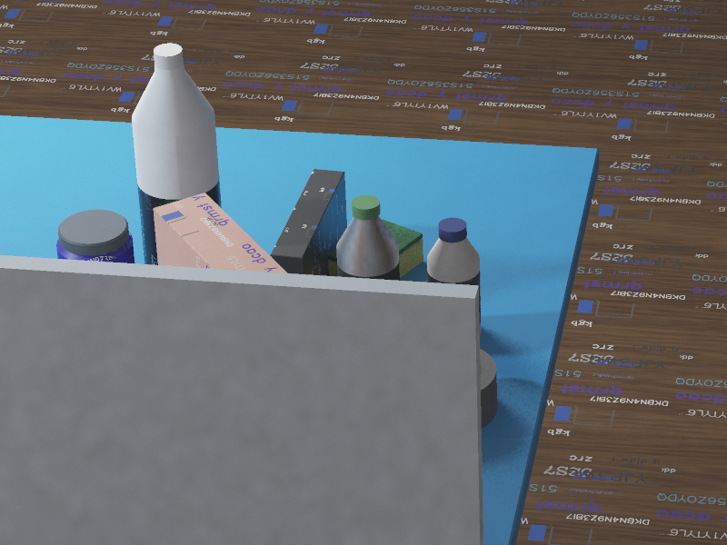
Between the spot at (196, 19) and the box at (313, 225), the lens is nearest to the box at (313, 225).
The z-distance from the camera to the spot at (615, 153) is 4.85 metres.
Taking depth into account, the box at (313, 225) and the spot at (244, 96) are 1.86 metres apart.
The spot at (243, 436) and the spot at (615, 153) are 2.39 metres apart.
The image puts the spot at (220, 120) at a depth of 4.99 metres.
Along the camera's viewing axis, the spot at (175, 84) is 3.10 metres out.
